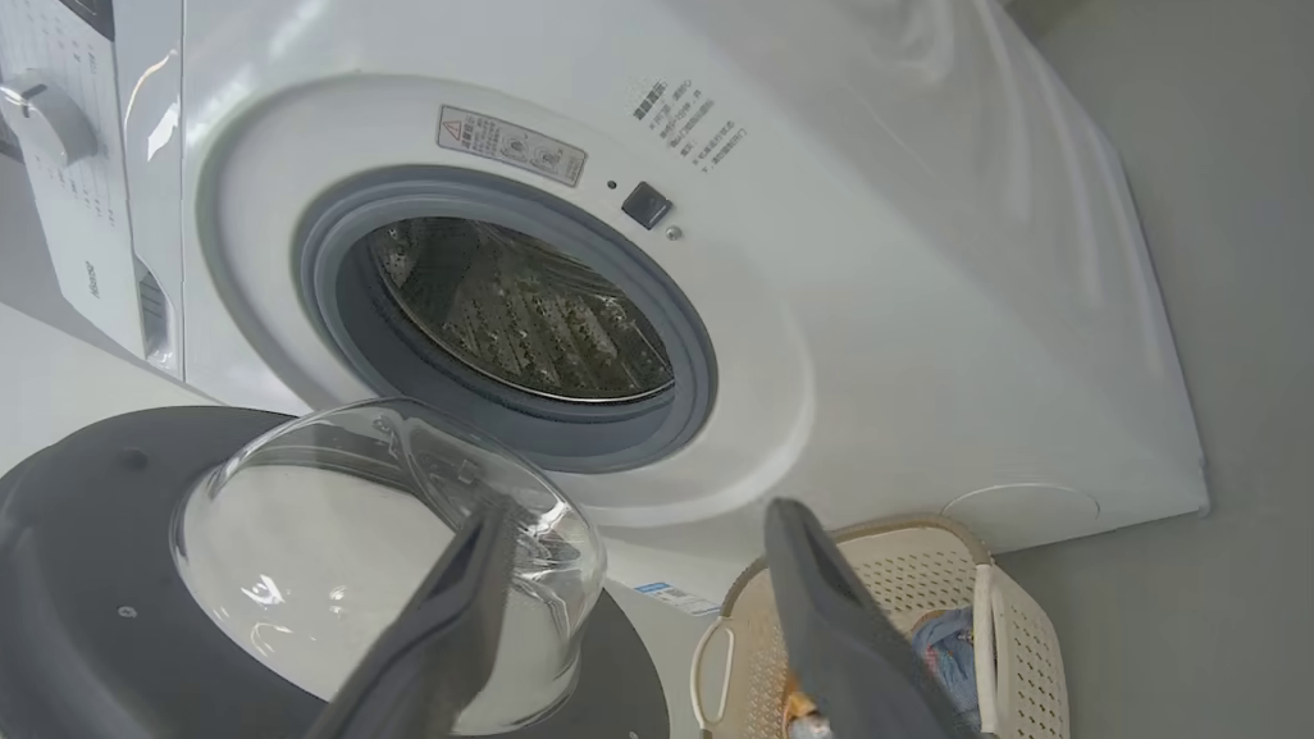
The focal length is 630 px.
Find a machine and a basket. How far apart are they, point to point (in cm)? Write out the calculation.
Machine: pixel (656, 205), depth ~ 35.0 cm
Basket: pixel (924, 566), depth ~ 55.7 cm
Gap in the image plane ~ 34.3 cm
Depth gap = 55.7 - 35.0 = 20.7 cm
Distance = sqrt(gap in the image plane**2 + depth gap**2) = sqrt(34.3**2 + 20.7**2) = 40.1 cm
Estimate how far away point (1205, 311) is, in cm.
52.2
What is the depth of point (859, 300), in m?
0.349
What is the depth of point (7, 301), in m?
1.540
